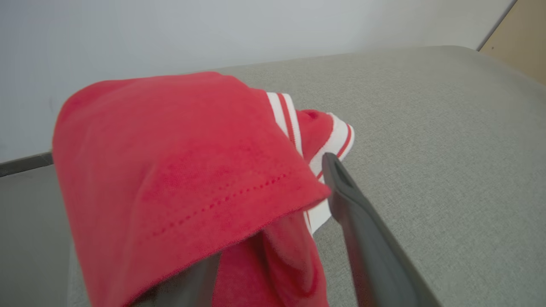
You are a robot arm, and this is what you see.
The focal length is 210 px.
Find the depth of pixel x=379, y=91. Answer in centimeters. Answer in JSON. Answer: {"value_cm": 32.6}
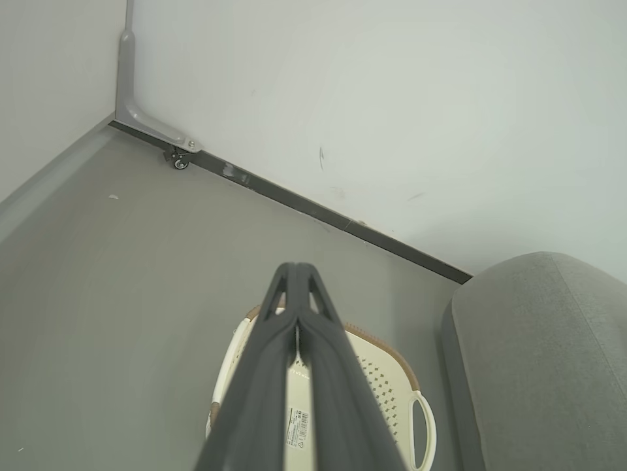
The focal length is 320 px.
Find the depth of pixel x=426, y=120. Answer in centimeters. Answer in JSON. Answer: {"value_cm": 73.6}
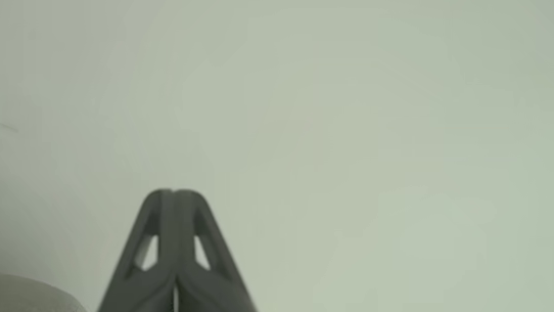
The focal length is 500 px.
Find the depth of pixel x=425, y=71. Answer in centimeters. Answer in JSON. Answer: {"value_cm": 83.7}
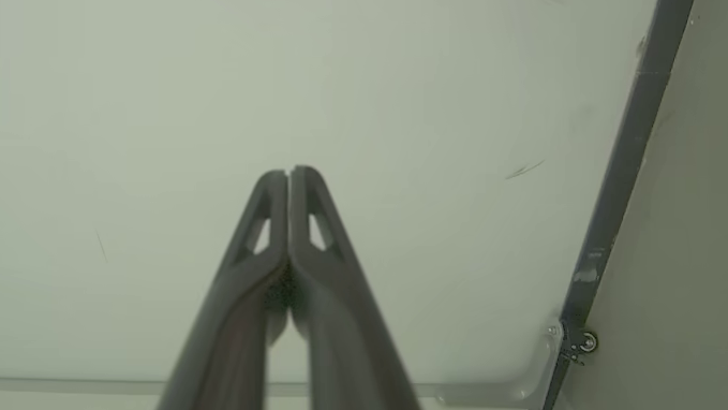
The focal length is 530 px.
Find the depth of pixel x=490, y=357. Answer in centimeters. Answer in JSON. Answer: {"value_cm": 110.7}
